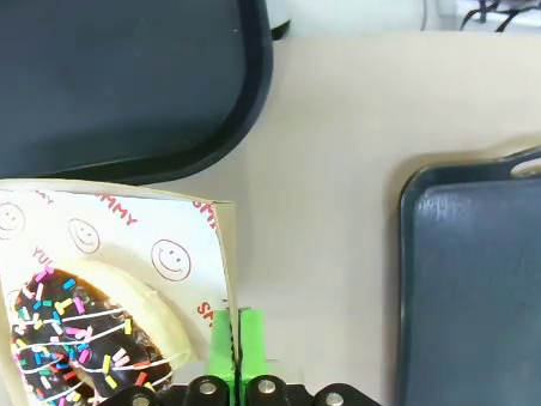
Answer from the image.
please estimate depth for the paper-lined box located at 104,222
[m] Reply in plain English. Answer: 0.15 meters.
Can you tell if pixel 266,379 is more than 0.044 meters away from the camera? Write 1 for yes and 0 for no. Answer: 1
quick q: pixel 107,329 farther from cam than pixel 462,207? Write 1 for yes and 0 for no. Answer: 0
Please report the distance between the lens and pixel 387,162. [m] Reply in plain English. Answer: About 0.33 meters from the camera.
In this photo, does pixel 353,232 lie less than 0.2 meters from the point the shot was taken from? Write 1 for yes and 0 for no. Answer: 0
